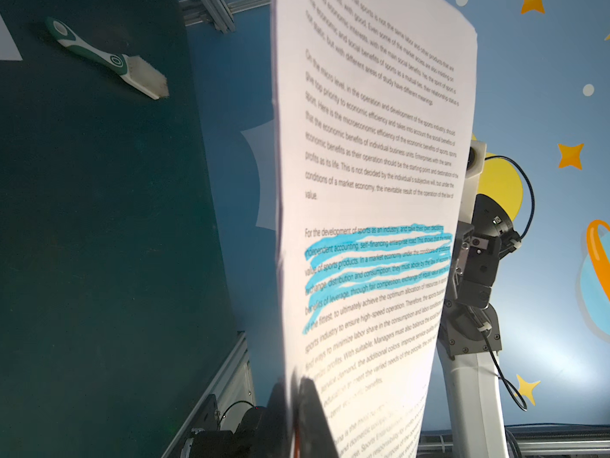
<question>how far is the green-white handle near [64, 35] in front of gripper along the direction its pointing</question>
<answer>29.0 cm</answer>
<question>hmm, the small brush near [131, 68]... left of my hand or right?</question>
<answer>Left</answer>
<question>What is the lateral distance, with direction, from the gripper tips to the green-white handle?</question>
<answer>23.8 cm left</answer>
